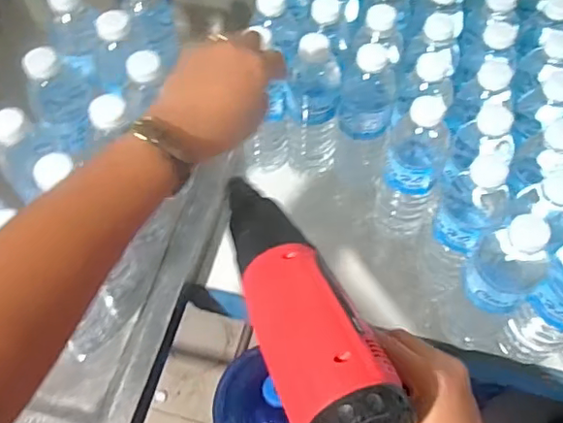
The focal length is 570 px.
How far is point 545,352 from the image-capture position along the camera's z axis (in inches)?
23.62

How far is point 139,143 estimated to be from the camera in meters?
0.363

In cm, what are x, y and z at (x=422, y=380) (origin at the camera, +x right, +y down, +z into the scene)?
(9.7, 11.7, 39.2)

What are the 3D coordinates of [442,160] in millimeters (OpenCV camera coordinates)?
(165, -52, 580)

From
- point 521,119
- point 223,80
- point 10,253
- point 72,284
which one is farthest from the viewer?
point 521,119

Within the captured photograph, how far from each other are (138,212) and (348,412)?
17.3 centimetres

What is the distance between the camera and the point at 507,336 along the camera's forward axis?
61.4cm

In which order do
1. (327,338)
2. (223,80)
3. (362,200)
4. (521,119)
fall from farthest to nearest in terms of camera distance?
(362,200)
(521,119)
(223,80)
(327,338)

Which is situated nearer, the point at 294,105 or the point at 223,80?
the point at 223,80

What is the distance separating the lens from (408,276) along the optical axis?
66.9 centimetres

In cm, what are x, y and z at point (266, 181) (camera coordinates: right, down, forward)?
(-1.9, -3.9, 75.3)

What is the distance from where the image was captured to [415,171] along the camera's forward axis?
0.585m

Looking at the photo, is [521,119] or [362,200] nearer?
[521,119]

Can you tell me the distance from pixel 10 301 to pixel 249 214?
23.6 cm

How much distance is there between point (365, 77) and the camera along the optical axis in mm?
605

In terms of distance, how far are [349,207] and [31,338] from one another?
0.495 meters

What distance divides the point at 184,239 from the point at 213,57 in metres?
0.300

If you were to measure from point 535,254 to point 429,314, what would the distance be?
0.619 ft

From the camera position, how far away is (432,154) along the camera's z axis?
1.914 feet

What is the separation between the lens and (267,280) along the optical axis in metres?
0.410

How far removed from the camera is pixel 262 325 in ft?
1.334

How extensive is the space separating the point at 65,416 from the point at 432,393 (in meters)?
0.363

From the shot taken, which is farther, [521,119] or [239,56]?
[521,119]
